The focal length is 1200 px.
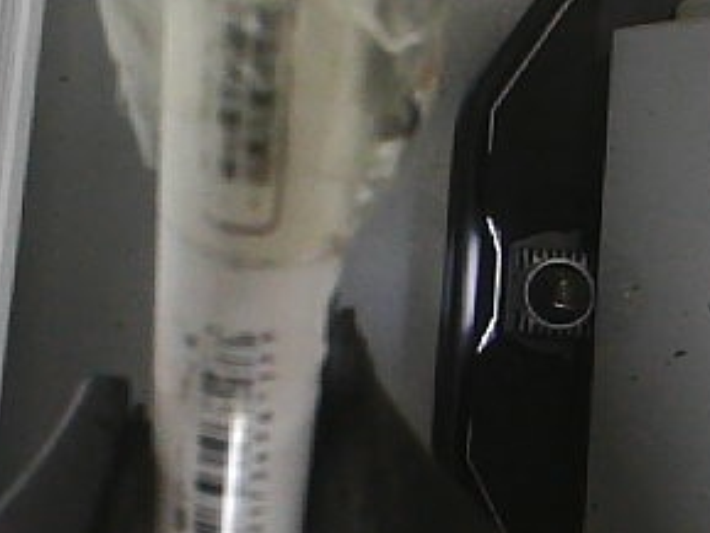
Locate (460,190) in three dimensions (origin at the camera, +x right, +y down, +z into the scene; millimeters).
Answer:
(89, -65, 1031)

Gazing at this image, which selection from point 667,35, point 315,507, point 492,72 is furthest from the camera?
point 492,72

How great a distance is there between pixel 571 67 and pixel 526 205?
0.110 metres

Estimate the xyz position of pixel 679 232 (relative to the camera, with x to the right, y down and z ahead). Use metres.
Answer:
(0.197, -0.022, 0.761)

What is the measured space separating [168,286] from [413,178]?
0.967 metres

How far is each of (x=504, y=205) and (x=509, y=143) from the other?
4.9 cm

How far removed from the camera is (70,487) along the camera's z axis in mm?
96

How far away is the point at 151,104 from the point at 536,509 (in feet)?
2.841

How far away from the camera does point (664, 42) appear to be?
2.609 ft

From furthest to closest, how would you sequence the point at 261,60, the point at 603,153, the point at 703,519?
the point at 603,153 → the point at 703,519 → the point at 261,60

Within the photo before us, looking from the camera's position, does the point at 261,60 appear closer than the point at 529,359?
Yes

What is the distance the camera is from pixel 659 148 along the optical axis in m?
0.793

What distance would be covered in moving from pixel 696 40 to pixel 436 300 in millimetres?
372

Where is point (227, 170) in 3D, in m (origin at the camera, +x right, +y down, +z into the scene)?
(-0.010, -0.007, 0.092)

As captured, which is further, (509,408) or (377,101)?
(509,408)

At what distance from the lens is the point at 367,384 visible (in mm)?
113

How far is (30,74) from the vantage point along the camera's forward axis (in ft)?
1.255

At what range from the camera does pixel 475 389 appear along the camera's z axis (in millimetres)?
978

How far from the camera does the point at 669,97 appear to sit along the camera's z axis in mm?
783

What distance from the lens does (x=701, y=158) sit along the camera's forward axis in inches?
29.20

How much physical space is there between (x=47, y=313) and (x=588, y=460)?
0.473m

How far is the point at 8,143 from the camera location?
378 mm

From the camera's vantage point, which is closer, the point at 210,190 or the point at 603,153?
the point at 210,190
